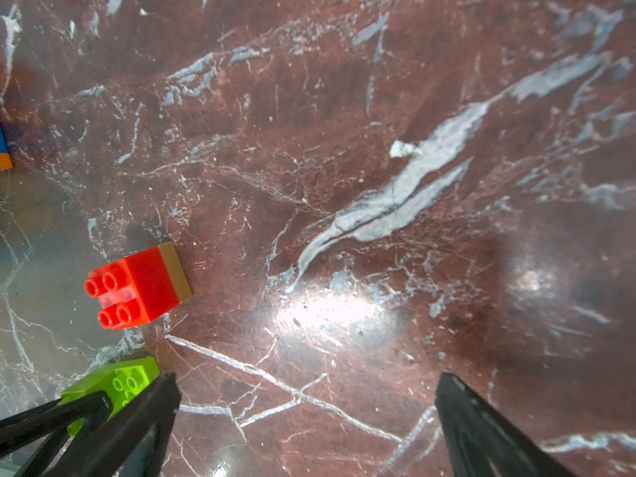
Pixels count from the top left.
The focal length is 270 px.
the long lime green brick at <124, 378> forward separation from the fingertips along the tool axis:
2 in
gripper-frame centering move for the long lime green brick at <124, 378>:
left: 5 in, then down: 3 in
